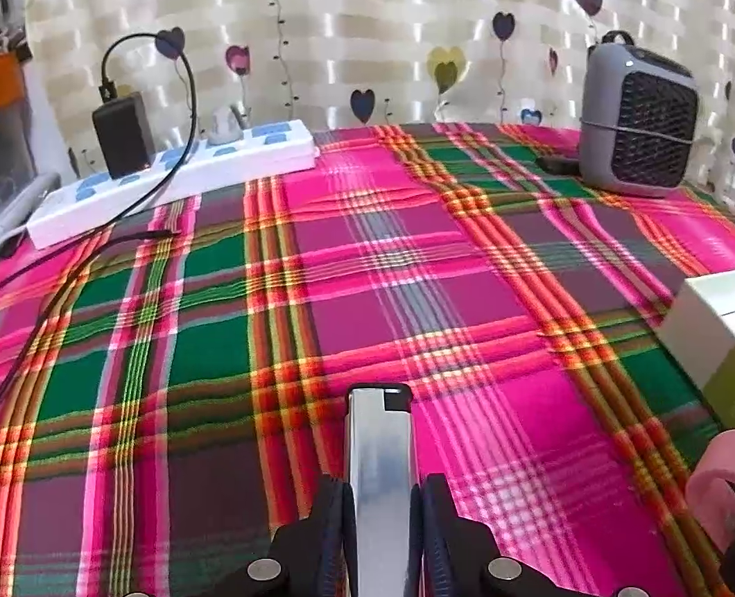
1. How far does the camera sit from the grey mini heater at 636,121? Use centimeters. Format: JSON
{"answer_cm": 27.0}
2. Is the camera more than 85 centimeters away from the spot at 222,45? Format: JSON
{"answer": false}
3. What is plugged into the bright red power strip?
The power strip is white rather than red, and a black adapter with a cable is plugged into it.
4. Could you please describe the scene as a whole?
A surface is covered with a plaid cloth in pink, green, purple and orange, and a black gripper holds a shiny silver item in the foreground. A white power strip with a black adapter lies at the back left, while a grey device with a dark grille stands at the back right. Behind them hangs a pale curtain decorated with heart-shaped balloons.
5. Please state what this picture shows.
The picture shows a gripper holding a silver object with a black end above a colourful plaid cloth, with a power strip and a small grey appliance in the background.
